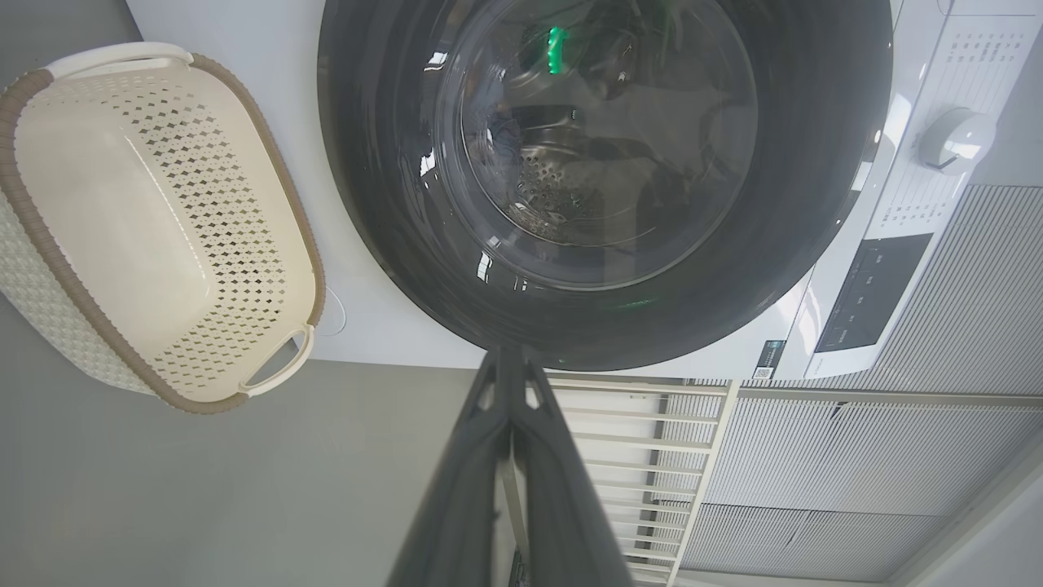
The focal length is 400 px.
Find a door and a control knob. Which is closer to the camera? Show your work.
Door: pixel (383, 163), depth ~ 36.3 cm
Control knob: pixel (952, 139), depth ~ 31.0 cm
Comparison: 31.0 < 36.3
Answer: control knob
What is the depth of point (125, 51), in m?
0.255
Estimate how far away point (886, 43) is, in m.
0.261
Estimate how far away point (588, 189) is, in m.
0.413
